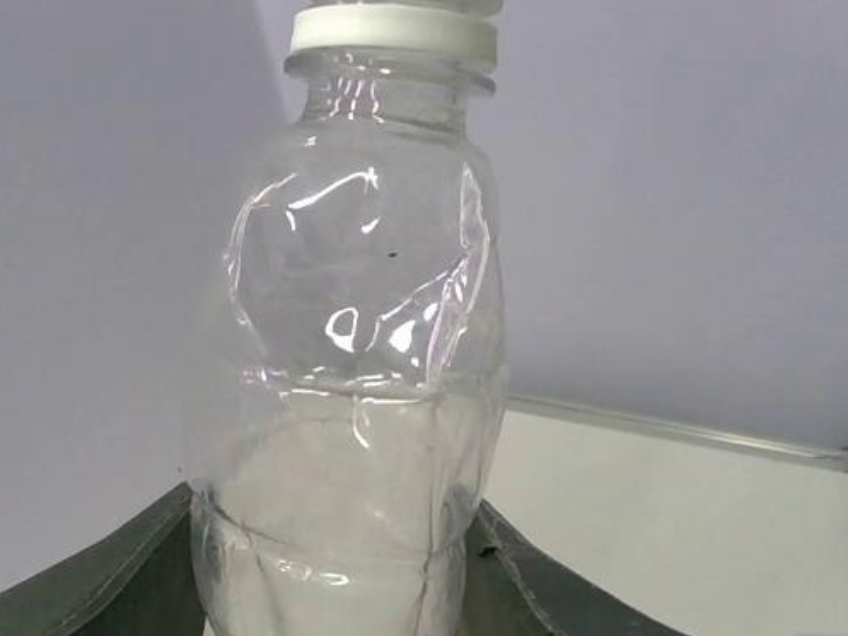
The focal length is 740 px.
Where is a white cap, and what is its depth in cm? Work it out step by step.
Pixel: (453, 33)
Edges: (294, 34), (495, 34)
Size in pixels = 495 - 294 = 201 px
Actual size ≈ 2.8 cm
Depth = focal length × actual size / size in pixels = 740 × 2.8 / 201 = 10.3 cm
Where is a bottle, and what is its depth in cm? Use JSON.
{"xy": [347, 374], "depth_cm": 9.9}
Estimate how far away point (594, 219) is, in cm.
79.0
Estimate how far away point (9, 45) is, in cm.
62.5
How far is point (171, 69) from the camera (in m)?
0.769
